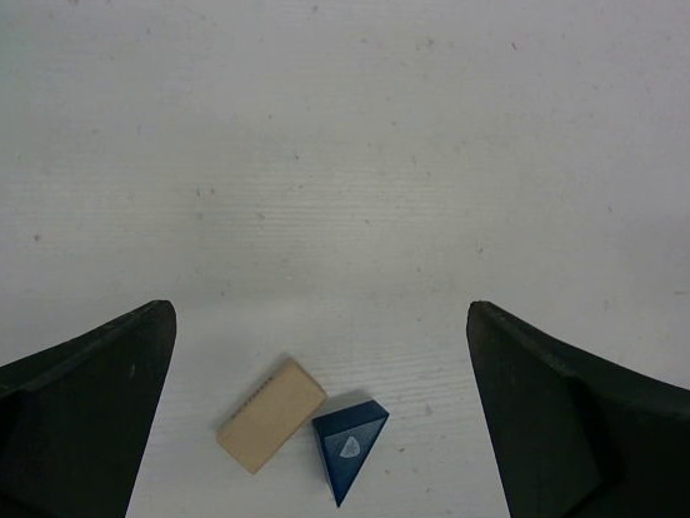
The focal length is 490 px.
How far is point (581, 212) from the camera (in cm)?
33.0
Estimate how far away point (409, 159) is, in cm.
30.3
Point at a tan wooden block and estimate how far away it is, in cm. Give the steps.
Pixel: (286, 401)
Endpoints: (232, 455), (310, 377)
Span in pixels = √((310 - 232)² + (455 - 377)²) = 110 px
Physical span ≈ 5.9 cm
Depth = focal length × physical span / span in pixels = 490 × 5.9 / 110 = 26.3 cm
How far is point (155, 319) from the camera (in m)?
0.135
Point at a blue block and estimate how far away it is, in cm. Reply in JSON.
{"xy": [348, 433], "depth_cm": 26.3}
